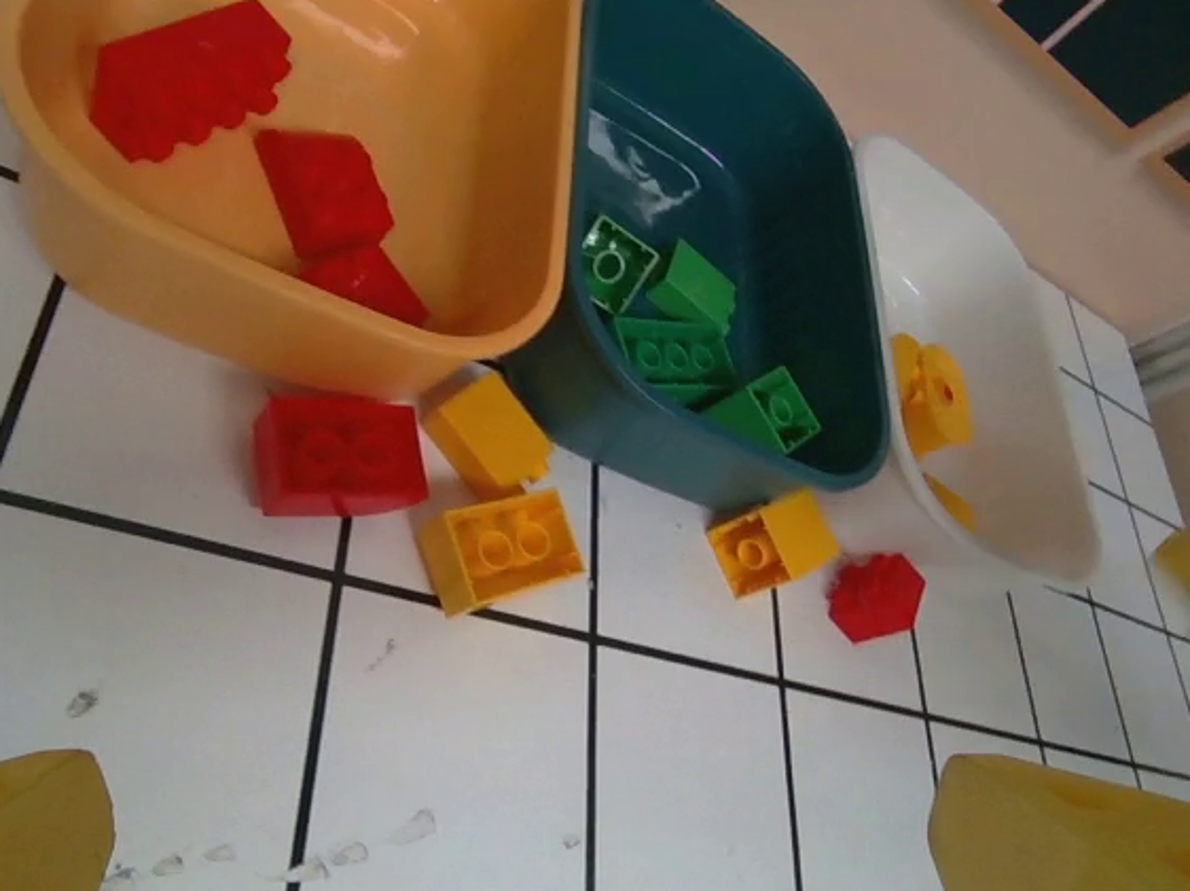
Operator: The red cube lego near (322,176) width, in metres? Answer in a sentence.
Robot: In reality, the red cube lego near (322,176) is 0.036 metres wide.
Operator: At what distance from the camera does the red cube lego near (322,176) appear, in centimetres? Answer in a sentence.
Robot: The camera sees the red cube lego near (322,176) at a depth of 28.7 centimetres.
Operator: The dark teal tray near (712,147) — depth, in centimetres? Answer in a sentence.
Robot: In this image, the depth of the dark teal tray near (712,147) is roughly 45.0 centimetres.
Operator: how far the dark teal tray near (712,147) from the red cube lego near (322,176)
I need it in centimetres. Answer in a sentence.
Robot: The distance from the dark teal tray near (712,147) to the red cube lego near (322,176) is 25.0 centimetres.
